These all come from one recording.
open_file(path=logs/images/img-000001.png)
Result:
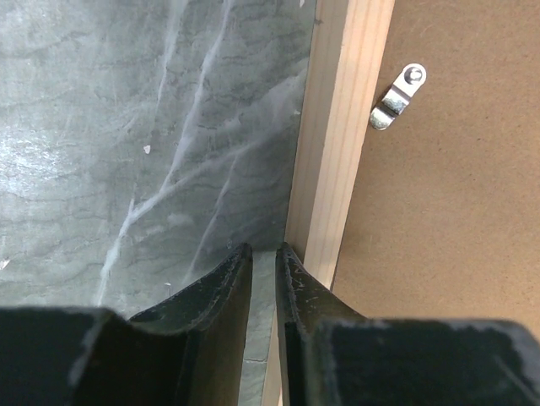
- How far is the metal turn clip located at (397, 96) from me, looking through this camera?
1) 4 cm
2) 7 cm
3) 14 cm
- 3)
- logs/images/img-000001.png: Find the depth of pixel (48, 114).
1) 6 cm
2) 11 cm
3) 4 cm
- 2)
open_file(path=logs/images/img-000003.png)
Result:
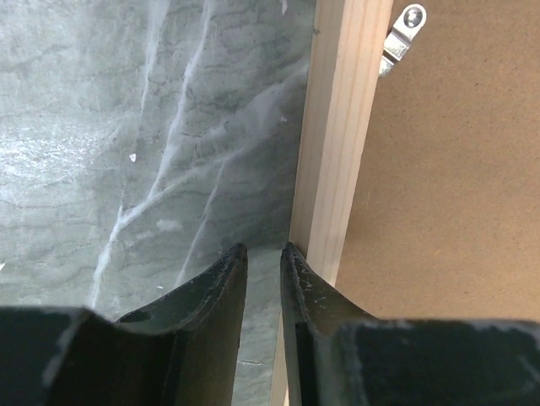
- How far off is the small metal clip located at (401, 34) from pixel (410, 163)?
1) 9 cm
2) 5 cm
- 2)
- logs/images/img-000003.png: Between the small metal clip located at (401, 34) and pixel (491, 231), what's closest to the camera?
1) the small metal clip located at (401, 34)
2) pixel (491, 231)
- 1)
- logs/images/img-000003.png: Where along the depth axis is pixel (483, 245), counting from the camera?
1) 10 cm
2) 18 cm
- 2)
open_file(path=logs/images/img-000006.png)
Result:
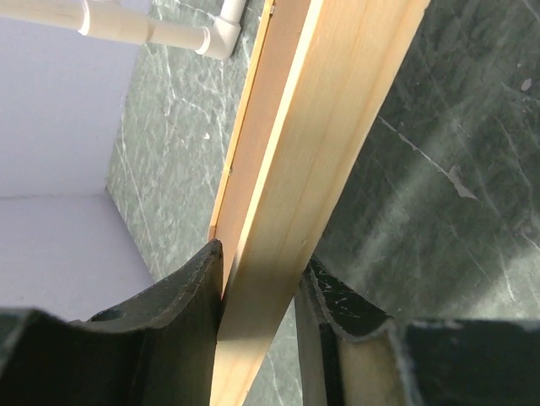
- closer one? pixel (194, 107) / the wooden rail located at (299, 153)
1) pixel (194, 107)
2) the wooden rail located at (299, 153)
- 2)
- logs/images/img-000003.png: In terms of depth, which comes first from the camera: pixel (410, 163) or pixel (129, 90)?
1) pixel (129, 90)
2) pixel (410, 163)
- 1)
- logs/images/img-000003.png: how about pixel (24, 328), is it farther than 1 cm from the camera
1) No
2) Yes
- 2)
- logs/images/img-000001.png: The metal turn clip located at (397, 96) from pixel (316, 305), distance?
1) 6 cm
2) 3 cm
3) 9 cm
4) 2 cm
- 3)
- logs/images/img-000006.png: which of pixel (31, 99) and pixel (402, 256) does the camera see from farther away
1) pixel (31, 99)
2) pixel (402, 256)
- 1)
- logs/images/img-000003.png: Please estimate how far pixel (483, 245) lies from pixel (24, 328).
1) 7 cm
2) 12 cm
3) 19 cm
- 3)
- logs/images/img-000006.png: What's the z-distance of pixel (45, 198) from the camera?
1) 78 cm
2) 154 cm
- 1)
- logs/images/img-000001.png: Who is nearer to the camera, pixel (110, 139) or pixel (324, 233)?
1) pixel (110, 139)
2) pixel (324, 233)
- 1)
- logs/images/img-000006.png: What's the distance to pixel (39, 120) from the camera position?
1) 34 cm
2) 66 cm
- 2)
